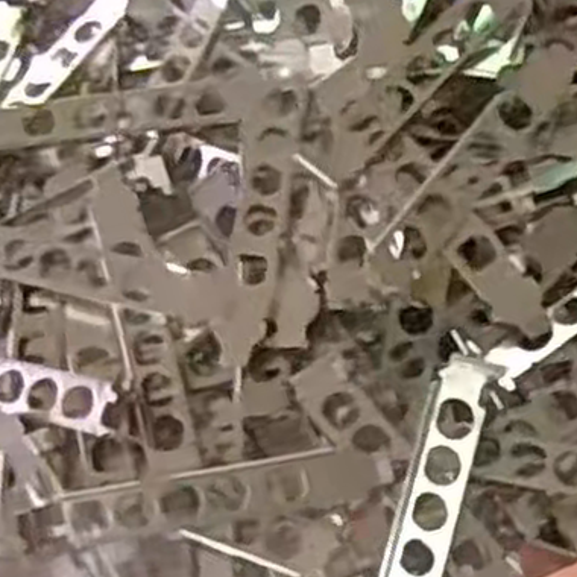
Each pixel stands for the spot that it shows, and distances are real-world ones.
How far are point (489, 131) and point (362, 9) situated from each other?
69 mm

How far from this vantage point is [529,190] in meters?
0.39

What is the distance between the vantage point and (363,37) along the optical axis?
1.369ft

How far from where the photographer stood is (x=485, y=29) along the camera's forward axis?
1.354ft

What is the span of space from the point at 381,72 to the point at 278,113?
0.04m

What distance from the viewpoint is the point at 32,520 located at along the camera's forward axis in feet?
1.26

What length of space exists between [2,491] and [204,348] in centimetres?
8.7

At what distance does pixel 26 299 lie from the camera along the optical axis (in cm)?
42.8

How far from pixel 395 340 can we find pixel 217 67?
0.14 metres

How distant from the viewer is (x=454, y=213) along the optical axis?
386mm

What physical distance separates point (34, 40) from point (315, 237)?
0.17 metres

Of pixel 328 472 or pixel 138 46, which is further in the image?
pixel 138 46

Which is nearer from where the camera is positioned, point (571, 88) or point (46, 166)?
point (571, 88)

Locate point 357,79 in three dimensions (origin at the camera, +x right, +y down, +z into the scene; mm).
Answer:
(25, -74, 411)

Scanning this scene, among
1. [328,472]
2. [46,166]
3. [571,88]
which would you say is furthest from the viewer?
[46,166]

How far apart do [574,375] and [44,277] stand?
19.4 cm

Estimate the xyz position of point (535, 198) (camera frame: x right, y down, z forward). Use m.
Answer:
(0.085, -0.031, 0.389)

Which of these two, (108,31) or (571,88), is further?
(108,31)

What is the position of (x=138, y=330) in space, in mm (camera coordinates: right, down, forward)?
(-51, 15, 402)

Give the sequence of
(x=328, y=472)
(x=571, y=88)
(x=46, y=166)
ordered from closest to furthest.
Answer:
(x=328, y=472)
(x=571, y=88)
(x=46, y=166)

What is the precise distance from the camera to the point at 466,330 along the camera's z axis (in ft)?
1.26

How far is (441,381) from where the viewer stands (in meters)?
0.36

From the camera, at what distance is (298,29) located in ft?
1.49
